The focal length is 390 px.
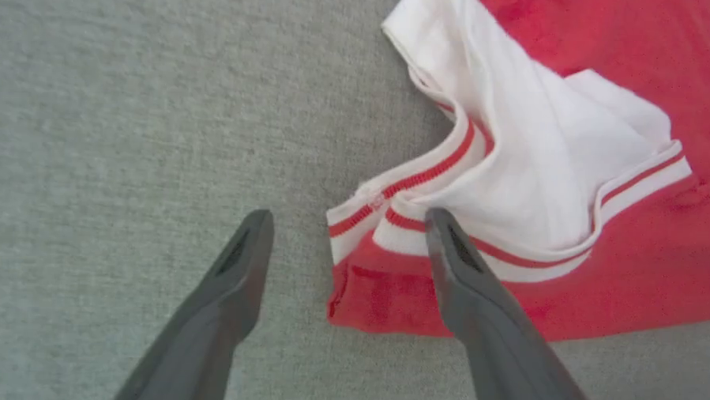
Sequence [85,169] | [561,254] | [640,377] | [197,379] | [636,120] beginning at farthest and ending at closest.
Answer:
[640,377], [636,120], [561,254], [85,169], [197,379]

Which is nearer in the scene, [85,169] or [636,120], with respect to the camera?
[85,169]

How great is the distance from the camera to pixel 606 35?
164 mm

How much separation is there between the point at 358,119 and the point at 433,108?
30mm

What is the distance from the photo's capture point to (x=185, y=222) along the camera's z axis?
11.3cm

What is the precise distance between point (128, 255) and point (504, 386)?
0.318 feet

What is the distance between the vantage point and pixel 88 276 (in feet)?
0.346

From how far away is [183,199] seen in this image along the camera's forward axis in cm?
11.2

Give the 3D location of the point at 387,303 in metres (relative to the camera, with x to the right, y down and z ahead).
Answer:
(0.011, 0.034, 0.132)

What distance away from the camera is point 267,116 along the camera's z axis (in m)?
0.118

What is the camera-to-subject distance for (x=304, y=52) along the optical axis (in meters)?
0.121

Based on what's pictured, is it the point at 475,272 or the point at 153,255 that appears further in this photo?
the point at 153,255

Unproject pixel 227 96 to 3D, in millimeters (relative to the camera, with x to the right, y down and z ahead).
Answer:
(-37, -30, 114)

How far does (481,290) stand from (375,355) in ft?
0.241

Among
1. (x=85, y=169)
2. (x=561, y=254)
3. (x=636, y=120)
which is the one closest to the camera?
(x=85, y=169)

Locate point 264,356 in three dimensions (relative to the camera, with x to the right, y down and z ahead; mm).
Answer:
(-28, 48, 125)

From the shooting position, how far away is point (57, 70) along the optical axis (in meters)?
0.099

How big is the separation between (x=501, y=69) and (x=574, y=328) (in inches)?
4.78

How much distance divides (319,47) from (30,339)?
0.112 metres

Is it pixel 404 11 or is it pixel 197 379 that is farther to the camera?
pixel 404 11

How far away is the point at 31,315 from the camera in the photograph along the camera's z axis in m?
0.102

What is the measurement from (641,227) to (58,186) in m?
0.218

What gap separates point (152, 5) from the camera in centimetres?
10.5
